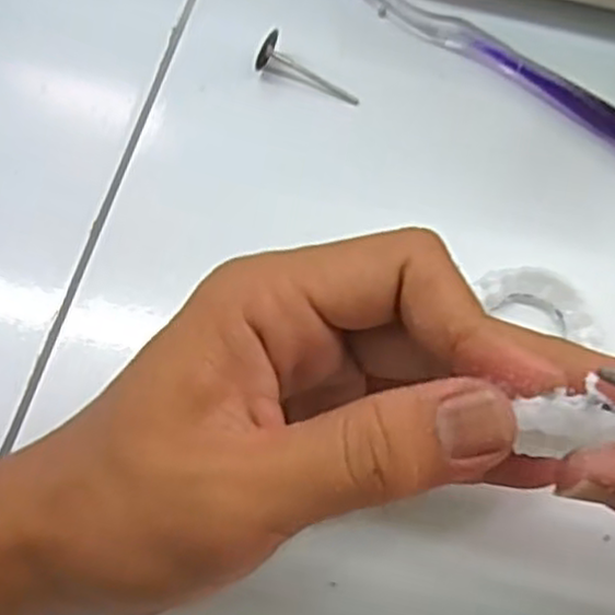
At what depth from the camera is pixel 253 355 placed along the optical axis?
0.633 feet

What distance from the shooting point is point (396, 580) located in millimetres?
246

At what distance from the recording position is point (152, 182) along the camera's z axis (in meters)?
0.312

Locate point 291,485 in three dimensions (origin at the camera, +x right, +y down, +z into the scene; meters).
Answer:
(-0.003, 0.038, 0.169)

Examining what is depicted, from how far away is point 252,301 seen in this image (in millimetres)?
192

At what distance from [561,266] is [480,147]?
0.059m

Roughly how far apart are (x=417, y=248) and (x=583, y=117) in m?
0.155

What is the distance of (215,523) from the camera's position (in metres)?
0.169

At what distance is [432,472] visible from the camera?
0.558ft

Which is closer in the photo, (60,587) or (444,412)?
(444,412)

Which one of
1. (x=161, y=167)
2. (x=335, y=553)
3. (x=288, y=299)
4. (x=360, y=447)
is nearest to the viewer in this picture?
(x=360, y=447)

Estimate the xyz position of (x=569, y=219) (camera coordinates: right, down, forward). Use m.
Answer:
(0.106, -0.036, 0.314)

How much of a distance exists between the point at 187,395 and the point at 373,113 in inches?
6.96

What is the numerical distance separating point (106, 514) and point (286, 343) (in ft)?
0.191

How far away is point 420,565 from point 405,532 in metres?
0.011

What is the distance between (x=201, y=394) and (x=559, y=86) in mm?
206

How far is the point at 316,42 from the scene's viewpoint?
1.087ft

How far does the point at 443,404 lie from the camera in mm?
174

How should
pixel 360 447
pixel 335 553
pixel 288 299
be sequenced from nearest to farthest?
pixel 360 447 → pixel 288 299 → pixel 335 553

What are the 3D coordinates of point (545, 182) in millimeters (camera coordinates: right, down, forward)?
(96, -51, 314)

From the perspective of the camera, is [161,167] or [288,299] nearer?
[288,299]

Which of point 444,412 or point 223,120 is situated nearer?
point 444,412

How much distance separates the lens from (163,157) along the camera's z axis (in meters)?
0.315
